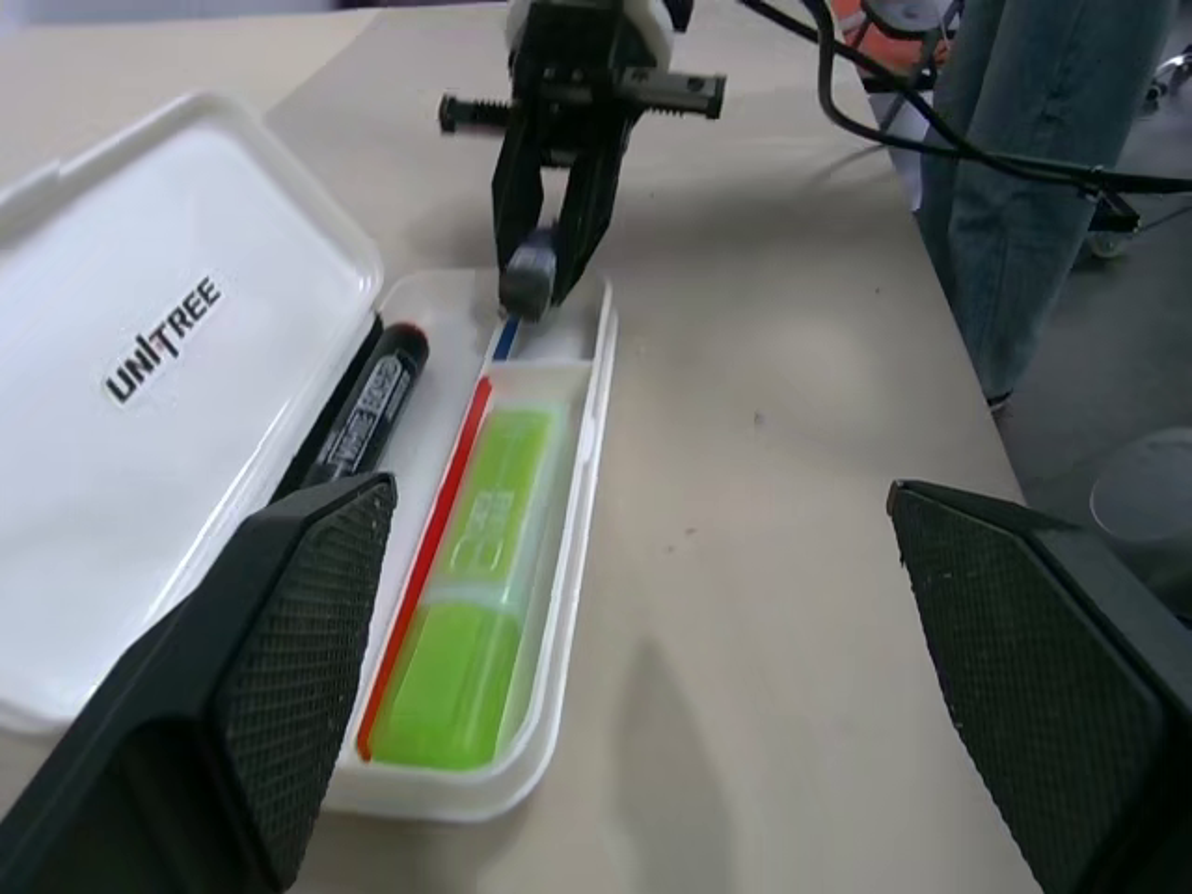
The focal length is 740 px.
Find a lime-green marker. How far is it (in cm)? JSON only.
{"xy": [440, 716], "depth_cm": 15.5}
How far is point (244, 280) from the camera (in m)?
0.23
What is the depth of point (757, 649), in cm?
17.3
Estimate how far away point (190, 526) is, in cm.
19.0
